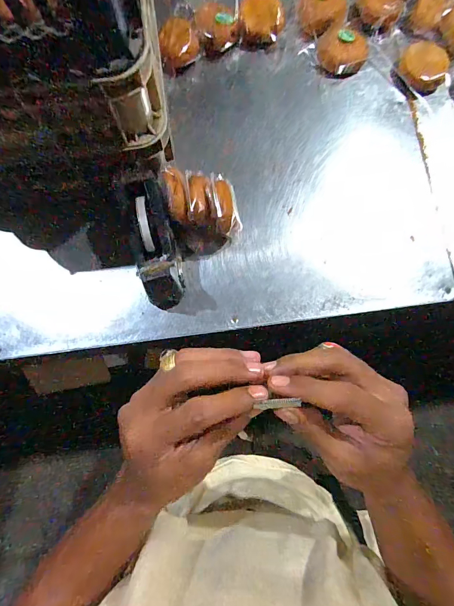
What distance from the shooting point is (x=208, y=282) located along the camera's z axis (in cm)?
62.4

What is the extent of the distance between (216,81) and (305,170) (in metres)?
0.26

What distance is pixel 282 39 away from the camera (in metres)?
0.70

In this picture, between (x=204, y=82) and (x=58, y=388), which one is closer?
(x=58, y=388)

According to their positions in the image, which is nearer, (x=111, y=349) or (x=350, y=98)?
(x=111, y=349)

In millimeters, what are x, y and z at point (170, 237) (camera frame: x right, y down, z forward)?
(-93, -108, 572)

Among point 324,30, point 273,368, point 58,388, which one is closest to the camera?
point 273,368

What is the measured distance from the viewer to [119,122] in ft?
1.57

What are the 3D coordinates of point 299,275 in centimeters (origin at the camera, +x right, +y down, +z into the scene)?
(13.4, -5.0, 63.7)

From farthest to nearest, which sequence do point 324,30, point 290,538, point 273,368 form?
point 324,30 > point 290,538 > point 273,368

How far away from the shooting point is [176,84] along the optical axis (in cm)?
69.5

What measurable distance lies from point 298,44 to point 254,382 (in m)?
0.74

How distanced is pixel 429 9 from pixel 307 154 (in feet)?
1.32

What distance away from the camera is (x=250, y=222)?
0.66 m

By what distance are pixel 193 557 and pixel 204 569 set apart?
0.02m

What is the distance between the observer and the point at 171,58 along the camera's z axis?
685mm

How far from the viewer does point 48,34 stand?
35.2 centimetres

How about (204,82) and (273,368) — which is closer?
(273,368)

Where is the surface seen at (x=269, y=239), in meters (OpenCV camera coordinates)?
(0.080, -0.118, 0.646)

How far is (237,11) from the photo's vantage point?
2.300ft

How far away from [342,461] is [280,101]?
0.69 metres

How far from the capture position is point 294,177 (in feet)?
2.20

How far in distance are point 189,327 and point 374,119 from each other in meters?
0.57
